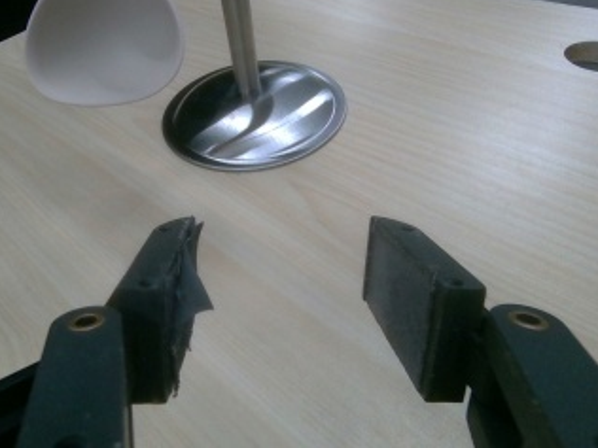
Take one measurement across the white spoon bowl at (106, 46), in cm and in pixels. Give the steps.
Real size ~ 7.9 cm
Edges: (25, 50), (182, 50)
Size in pixels = 182 - 25 = 157 px
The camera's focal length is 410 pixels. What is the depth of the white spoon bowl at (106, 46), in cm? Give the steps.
Distance from the camera = focal length * real size / size in pixels = 410 * 7.9 / 157 = 20.6 cm
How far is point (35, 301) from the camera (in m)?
0.237
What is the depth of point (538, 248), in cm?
21.9
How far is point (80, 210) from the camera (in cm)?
28.1
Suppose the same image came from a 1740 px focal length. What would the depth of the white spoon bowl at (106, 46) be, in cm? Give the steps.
Distance from the camera = focal length * real size / size in pixels = 1740 * 7.9 / 157 = 87.6 cm
